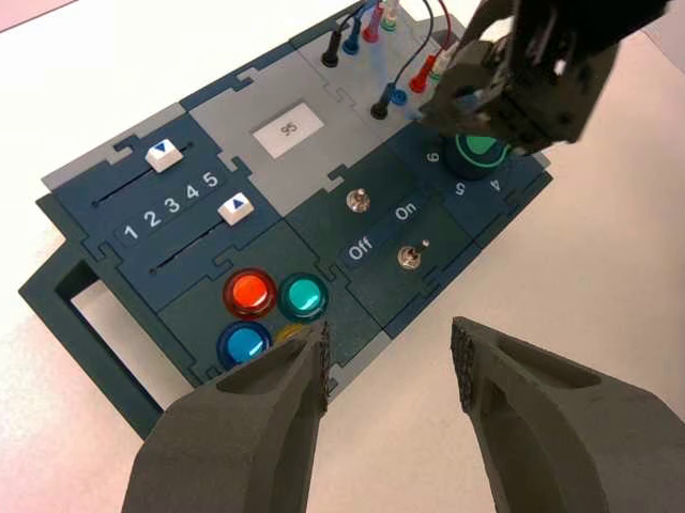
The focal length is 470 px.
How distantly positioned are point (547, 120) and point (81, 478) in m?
0.357

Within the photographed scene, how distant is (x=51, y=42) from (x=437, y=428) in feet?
1.515

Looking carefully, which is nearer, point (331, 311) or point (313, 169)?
point (331, 311)

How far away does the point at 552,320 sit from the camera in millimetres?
432

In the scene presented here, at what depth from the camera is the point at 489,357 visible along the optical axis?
0.106 m

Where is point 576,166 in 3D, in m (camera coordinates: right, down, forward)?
(0.254, -0.099, 0.494)

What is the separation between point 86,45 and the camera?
1.343 feet

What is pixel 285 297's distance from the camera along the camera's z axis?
289 mm

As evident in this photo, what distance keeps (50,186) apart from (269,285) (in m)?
0.144

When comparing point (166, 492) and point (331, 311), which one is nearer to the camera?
point (166, 492)

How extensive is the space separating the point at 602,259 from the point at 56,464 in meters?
0.502

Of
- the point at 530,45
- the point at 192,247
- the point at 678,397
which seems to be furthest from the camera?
the point at 678,397

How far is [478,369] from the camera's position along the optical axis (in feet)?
0.371

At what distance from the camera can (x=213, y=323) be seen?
0.281m

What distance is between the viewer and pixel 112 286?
0.901ft

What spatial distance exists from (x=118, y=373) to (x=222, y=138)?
0.163 meters

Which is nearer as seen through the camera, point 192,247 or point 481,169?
point 192,247

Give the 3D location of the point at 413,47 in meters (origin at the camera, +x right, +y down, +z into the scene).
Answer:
(0.059, -0.173, 0.381)

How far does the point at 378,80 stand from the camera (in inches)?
14.27

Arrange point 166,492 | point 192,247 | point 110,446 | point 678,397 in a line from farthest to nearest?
point 678,397 > point 110,446 > point 192,247 > point 166,492

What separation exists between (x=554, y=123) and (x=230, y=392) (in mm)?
181

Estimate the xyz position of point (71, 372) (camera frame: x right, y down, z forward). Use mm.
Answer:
(-191, 82, 332)

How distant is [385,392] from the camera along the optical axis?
378mm
